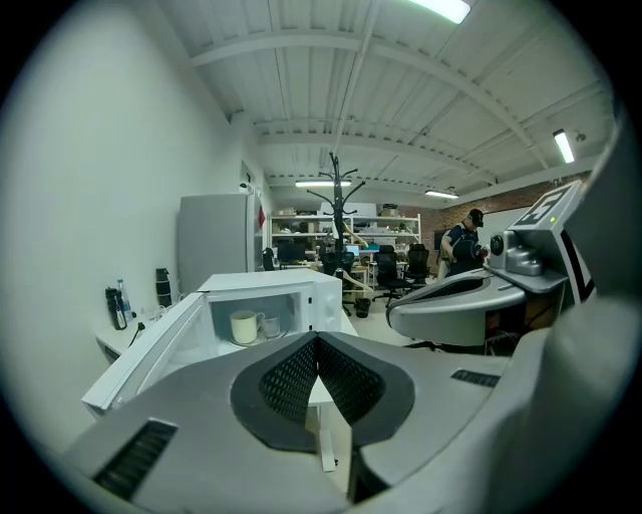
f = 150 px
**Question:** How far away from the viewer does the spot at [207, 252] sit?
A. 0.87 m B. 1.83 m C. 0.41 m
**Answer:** A

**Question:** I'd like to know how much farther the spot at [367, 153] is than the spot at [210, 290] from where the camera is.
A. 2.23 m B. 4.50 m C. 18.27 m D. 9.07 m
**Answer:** A

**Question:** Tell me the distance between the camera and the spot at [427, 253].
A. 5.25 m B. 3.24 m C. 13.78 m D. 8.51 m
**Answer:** B

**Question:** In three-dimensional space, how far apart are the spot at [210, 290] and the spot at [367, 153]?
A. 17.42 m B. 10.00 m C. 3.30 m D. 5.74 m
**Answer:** C

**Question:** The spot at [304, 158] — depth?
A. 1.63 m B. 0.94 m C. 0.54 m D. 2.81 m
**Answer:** D

